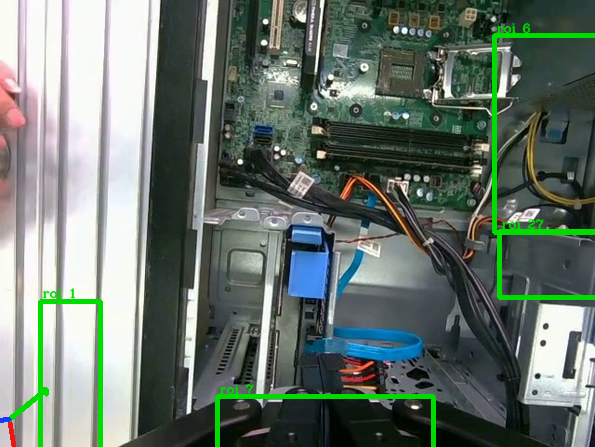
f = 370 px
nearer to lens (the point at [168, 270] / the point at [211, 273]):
point at [168, 270]
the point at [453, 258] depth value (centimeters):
28.8
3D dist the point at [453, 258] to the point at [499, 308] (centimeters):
12.0
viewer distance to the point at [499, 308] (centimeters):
36.1
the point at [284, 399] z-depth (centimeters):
11.6
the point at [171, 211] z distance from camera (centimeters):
18.7
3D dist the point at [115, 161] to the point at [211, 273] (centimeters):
14.3
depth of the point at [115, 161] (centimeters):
35.5
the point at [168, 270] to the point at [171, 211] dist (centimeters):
3.0
